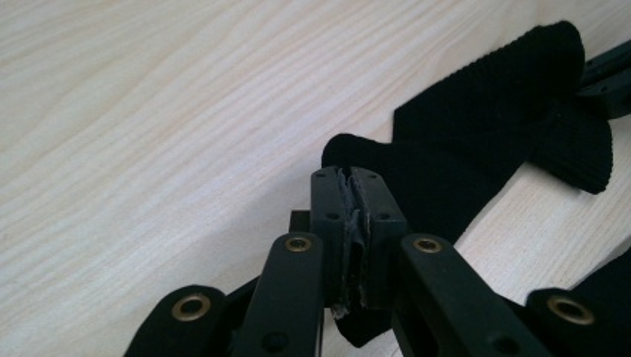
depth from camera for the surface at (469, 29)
0.204 m
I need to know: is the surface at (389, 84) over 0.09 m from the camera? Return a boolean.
true
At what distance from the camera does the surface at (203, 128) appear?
0.159 m
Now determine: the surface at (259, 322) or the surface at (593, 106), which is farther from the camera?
the surface at (593, 106)
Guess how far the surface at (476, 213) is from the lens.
0.152 m
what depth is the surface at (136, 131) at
0.155 m
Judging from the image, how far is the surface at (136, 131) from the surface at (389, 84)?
0.134 m
